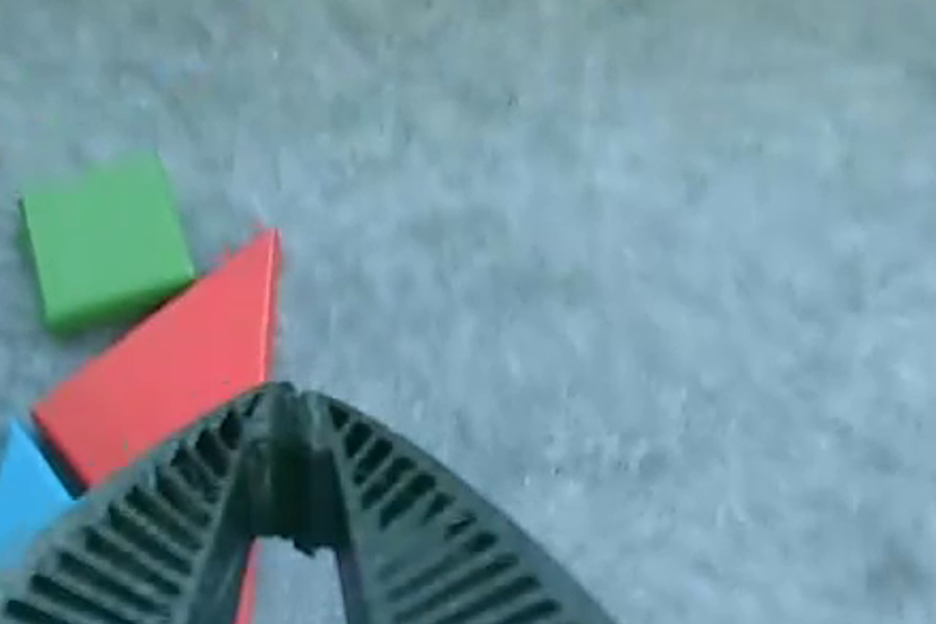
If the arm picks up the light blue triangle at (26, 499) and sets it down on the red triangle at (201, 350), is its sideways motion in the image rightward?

yes

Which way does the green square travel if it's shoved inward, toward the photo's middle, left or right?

right

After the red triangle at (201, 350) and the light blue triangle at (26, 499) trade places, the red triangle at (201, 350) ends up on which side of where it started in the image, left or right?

left

